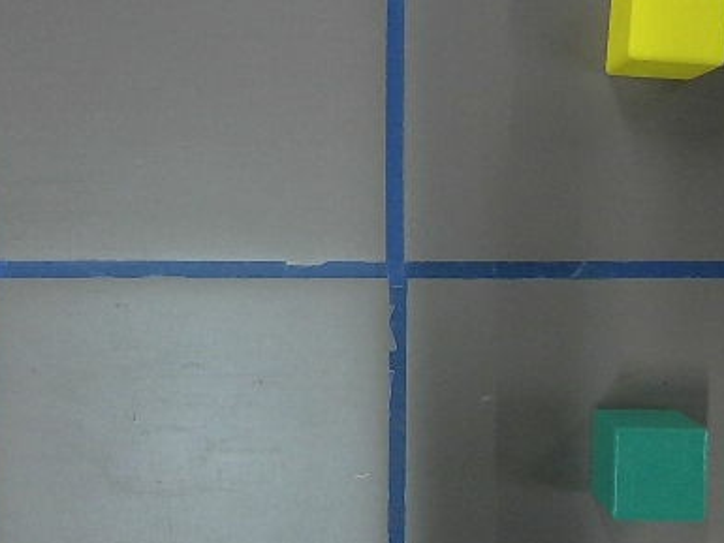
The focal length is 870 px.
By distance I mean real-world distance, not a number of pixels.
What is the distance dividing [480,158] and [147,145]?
187mm

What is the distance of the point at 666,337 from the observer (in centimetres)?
49.3

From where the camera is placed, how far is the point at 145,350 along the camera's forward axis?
499mm

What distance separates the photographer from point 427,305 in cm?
49.4

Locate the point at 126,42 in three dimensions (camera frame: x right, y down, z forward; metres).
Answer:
(-0.131, -0.127, 0.490)

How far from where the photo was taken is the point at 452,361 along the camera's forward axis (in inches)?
19.52

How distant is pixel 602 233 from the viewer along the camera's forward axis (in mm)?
491

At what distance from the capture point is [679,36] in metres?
0.437

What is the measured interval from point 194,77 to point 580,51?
0.706 ft

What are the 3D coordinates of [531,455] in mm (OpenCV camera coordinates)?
(97, 106, 498)

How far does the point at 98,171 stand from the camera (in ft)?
1.621

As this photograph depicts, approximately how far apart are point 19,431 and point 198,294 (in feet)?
0.428

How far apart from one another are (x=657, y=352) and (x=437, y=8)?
0.230 m

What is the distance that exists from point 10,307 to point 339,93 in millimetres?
223

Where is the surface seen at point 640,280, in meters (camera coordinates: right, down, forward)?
(0.158, 0.005, 0.492)

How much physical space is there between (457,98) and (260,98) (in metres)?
0.110

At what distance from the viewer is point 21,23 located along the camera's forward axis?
1.609 ft

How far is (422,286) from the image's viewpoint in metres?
0.494
